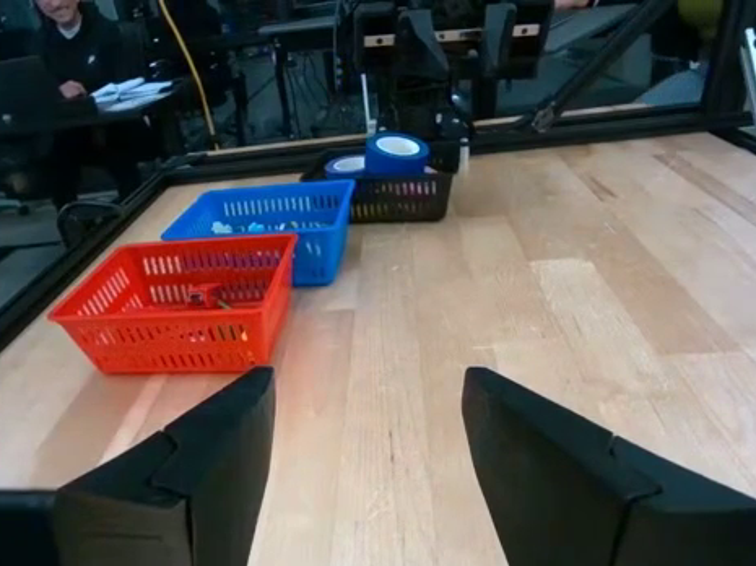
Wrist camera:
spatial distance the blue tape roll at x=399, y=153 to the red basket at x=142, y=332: 0.31 meters
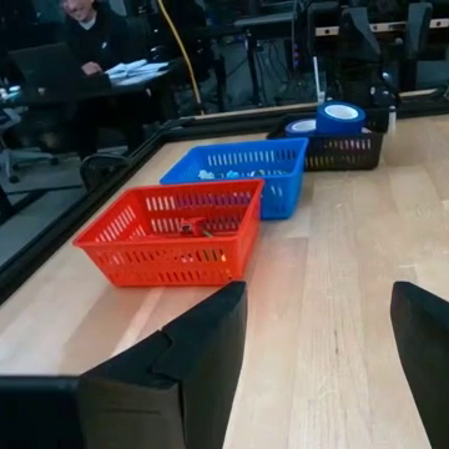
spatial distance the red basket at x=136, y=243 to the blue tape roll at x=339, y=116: 0.32 meters
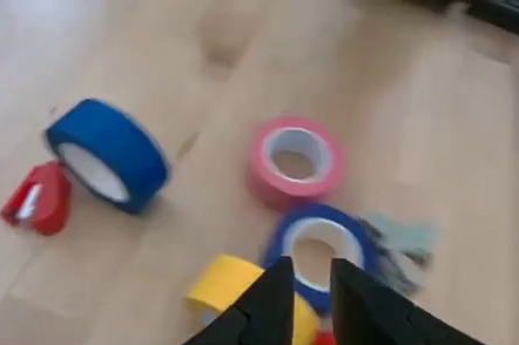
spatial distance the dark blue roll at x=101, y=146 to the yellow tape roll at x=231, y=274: 0.09 meters
